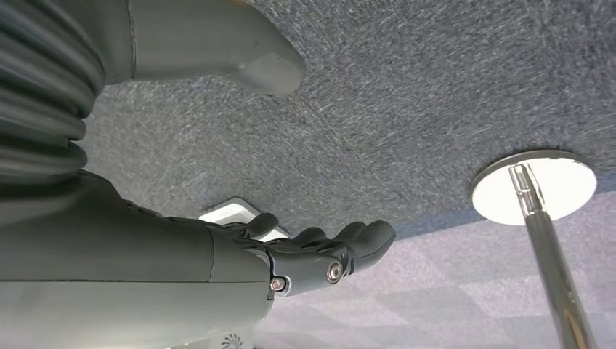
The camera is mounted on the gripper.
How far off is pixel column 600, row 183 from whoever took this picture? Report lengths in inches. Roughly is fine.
40 in
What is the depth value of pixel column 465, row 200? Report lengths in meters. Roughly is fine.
1.17 m
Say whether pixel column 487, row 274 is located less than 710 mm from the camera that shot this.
nope
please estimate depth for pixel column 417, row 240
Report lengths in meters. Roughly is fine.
1.43 m
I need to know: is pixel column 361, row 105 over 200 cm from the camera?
nope
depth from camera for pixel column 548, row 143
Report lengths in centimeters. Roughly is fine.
92 cm
